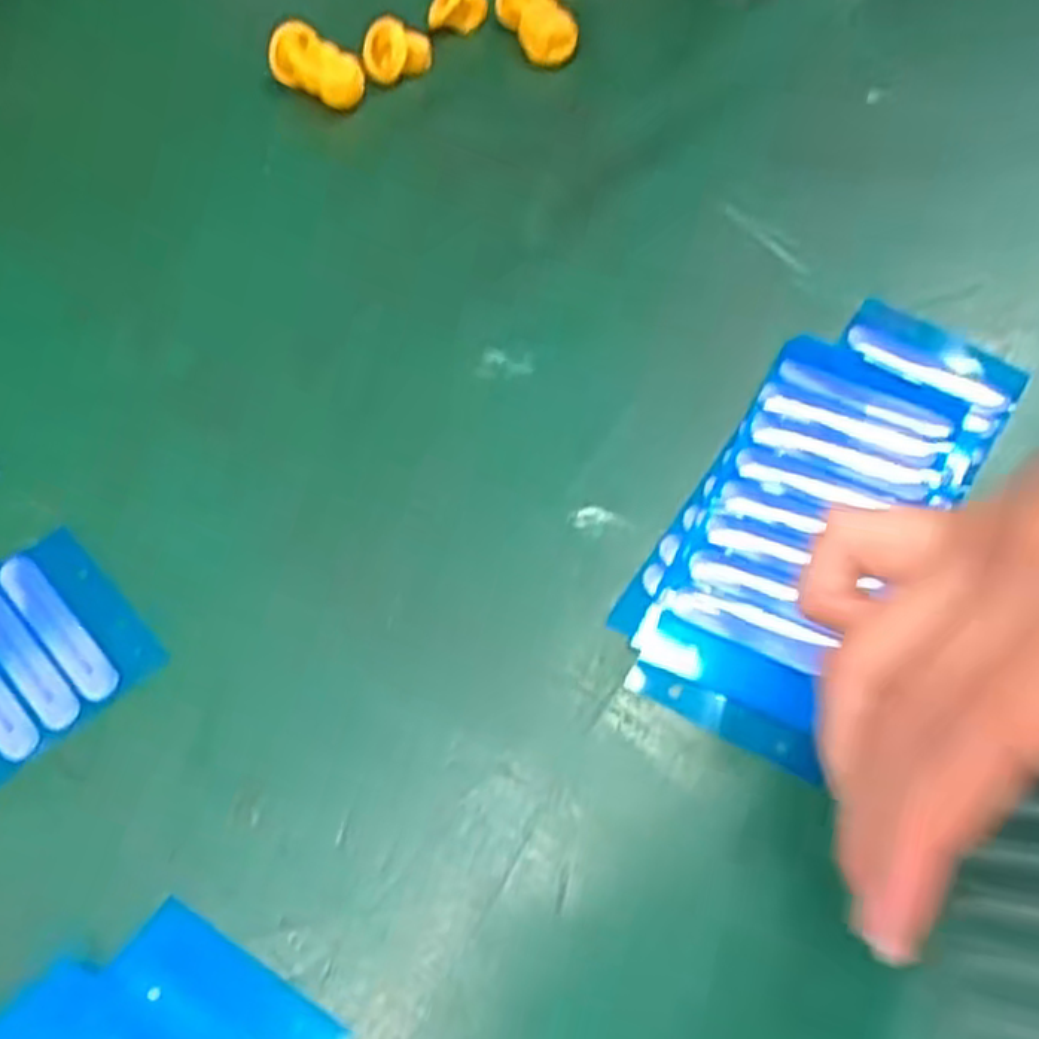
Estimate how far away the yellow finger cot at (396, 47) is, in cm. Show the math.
Edges: (390, 15), (390, 87)
Actual span ~ 2.6 cm
Apparent span = 87 - 15 = 72 px
Focal length ~ 1020 px
Depth = focal length * actual span / apparent span = 1020 * 2.6 / 72 = 36.8 cm
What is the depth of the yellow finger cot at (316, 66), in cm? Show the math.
Edges: (268, 41), (365, 90)
Actual span ~ 3.9 cm
Apparent span = sqrt((365 - 268)**2 + (90 - 41)**2) = 109 px
Depth = focal length * actual span / apparent span = 1020 * 3.9 / 109 = 36.5 cm
